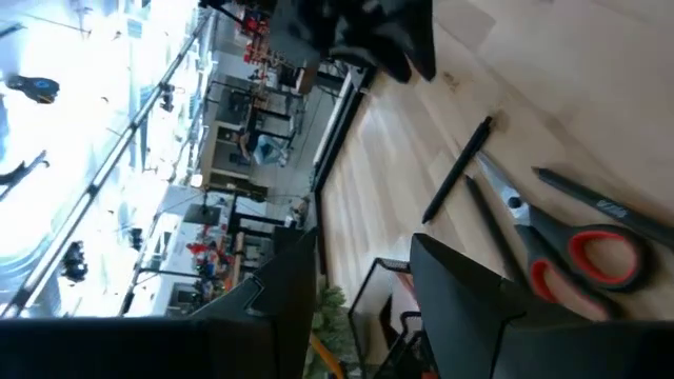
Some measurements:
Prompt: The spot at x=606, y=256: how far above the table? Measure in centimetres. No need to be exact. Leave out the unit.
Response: 0

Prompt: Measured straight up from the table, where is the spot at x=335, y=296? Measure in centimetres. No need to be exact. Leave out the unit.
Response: 5

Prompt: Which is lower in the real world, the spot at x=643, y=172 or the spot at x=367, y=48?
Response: spot at x=643, y=172

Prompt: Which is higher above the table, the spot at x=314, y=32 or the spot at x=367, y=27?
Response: spot at x=314, y=32

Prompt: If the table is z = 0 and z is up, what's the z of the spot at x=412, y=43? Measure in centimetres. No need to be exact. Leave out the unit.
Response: 12

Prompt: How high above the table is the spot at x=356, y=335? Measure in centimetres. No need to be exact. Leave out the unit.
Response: 3

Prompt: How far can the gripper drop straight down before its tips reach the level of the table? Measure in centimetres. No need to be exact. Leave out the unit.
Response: 19

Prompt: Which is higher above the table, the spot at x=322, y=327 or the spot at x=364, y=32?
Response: spot at x=364, y=32

